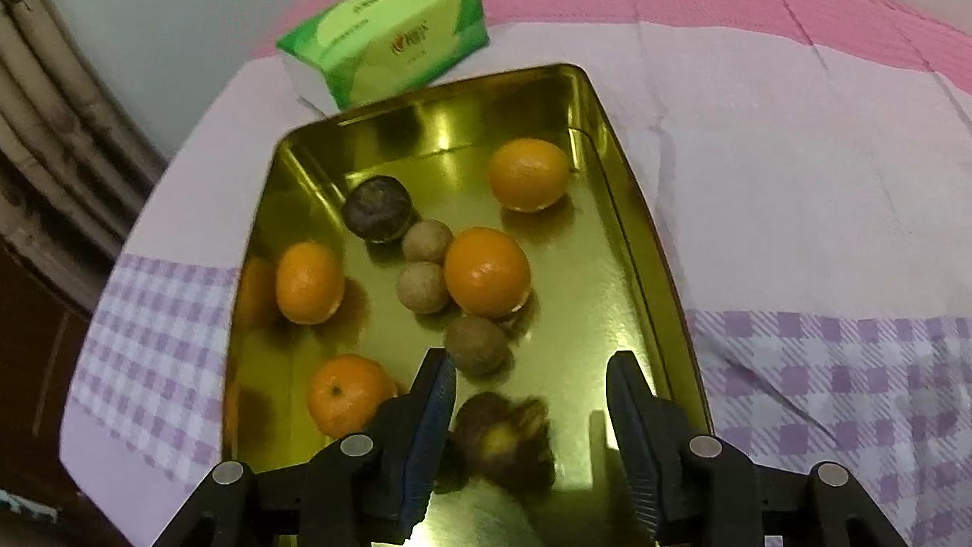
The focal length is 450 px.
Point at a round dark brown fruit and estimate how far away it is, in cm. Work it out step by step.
Position in the image: (380, 210)
Edges: (355, 235), (403, 186)
Size in the image = √((403 - 355)² + (235 - 186)²) = 69 px
Actual size ≈ 3.6 cm
Distance = focal length × actual size / size in the image = 450 × 3.6 / 69 = 23.5 cm
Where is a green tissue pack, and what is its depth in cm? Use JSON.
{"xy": [396, 34], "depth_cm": 26.0}
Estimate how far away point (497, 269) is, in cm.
18.0
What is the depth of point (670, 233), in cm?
21.3
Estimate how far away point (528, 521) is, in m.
0.151
